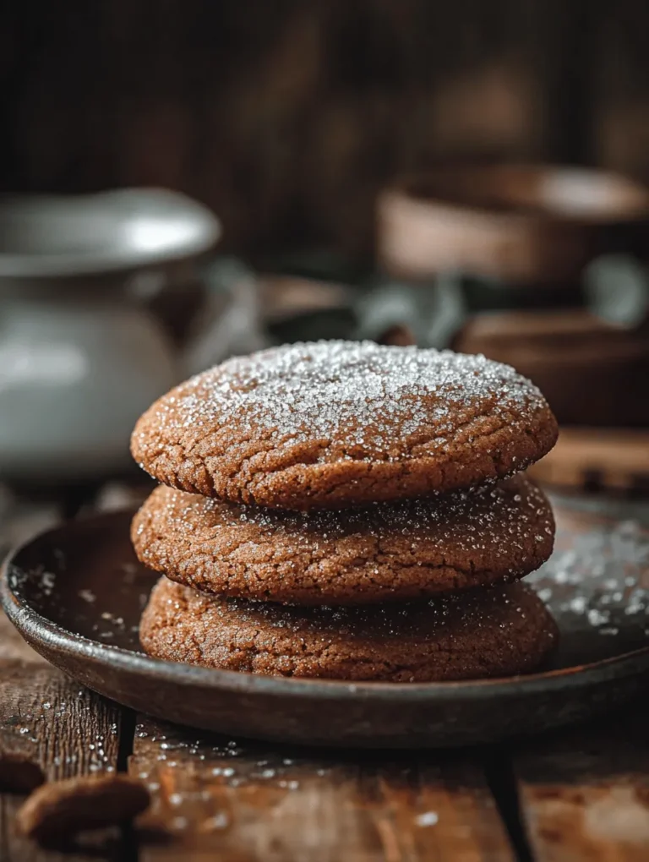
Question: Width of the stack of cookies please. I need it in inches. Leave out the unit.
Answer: 3.1

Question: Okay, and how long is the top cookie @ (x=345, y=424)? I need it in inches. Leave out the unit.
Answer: 3.1

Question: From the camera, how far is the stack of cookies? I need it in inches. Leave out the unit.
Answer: 13.4

